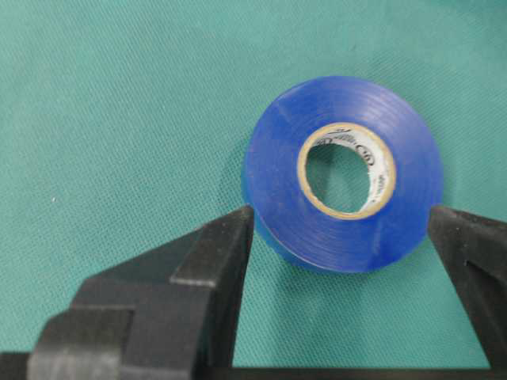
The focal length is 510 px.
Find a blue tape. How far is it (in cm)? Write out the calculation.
Location: (319, 241)
Endpoints: (242, 174), (441, 174)
Apparent size = 441 - 242 = 199 px
Physical size ≈ 7.3 cm
Depth = focal length · physical size / apparent size = 510 · 7.3 / 199 = 18.7 cm
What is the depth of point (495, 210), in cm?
21.2
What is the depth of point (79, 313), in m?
0.08
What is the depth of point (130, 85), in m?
0.20
